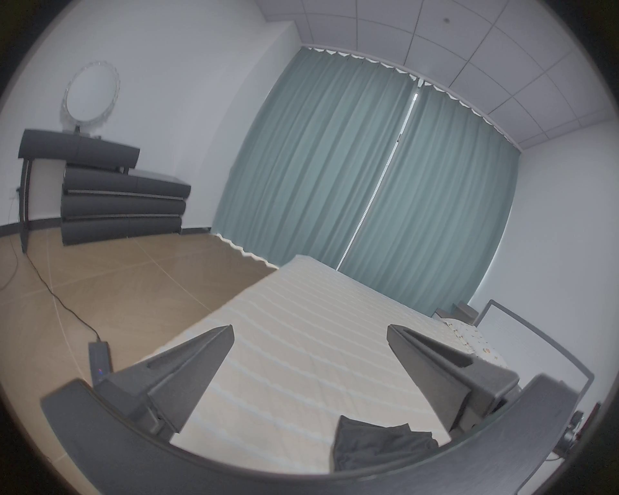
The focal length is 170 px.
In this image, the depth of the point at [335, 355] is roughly 0.49 m.
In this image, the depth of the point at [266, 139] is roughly 1.70 m.
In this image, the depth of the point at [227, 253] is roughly 1.77 m.
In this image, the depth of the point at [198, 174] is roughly 1.45 m.
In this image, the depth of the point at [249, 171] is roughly 1.80 m.
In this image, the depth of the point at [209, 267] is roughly 1.35 m.
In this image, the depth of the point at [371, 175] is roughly 1.55 m.
